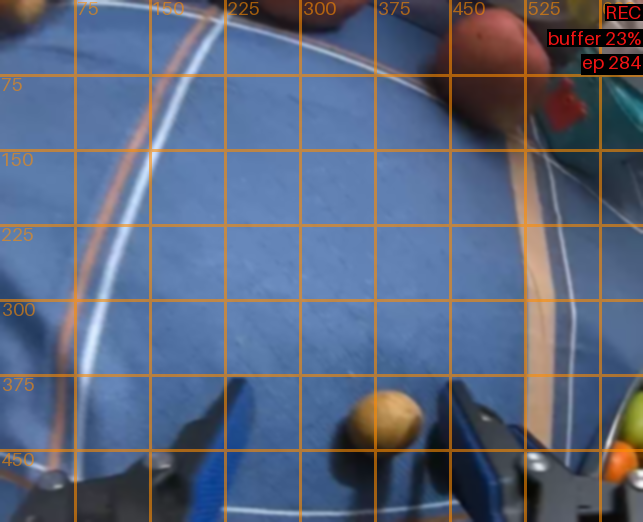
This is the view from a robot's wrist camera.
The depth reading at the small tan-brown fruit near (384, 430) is 11.7 cm.
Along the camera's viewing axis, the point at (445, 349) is 15.6 cm out.
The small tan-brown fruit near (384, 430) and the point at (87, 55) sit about 21.2 cm from each other.
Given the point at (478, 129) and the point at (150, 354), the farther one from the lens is the point at (478, 129).
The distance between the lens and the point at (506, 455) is 7.7 cm.
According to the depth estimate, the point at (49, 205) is 12.0 cm from the camera.
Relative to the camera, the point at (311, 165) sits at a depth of 16.5 cm.
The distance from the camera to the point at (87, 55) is 14.5 cm.
